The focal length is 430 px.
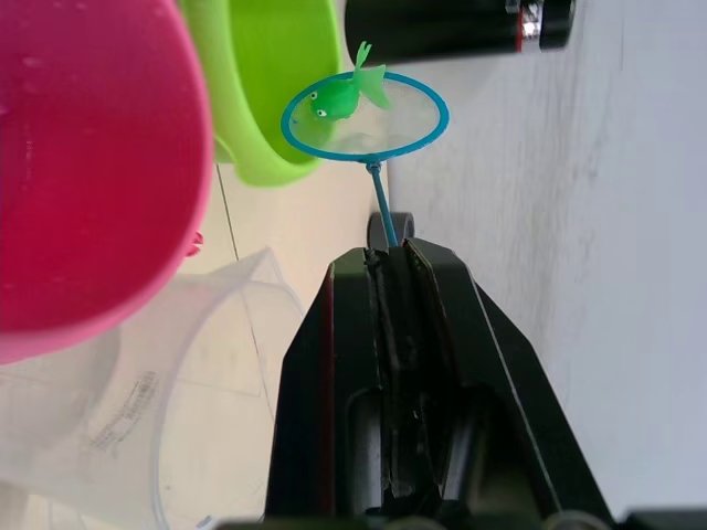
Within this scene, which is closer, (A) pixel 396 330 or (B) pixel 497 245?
(A) pixel 396 330

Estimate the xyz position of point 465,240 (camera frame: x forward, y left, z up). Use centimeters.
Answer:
(67.4, -17.6, 3.3)

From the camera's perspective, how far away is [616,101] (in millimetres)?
539

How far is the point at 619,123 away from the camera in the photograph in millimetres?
553

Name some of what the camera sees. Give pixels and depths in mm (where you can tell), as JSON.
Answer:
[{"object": "green fish", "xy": [340, 94], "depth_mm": 197}, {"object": "net", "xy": [365, 115]}, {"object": "clear cup", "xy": [166, 387]}]

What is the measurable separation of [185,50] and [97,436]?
14.1 cm

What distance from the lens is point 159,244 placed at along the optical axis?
147 mm

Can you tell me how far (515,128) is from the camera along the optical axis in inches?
22.50

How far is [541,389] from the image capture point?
58mm

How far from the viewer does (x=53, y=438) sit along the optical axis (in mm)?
153

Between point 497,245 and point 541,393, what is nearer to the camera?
point 541,393

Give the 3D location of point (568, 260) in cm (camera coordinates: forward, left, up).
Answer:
(64.9, -32.6, 0.2)

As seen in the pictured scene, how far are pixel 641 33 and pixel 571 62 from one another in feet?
0.263

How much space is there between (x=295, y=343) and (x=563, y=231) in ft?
2.152

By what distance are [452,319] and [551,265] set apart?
667mm

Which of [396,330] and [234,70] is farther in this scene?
[234,70]

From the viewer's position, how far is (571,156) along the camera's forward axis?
0.586m

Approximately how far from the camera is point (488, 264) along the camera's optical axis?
2.261ft
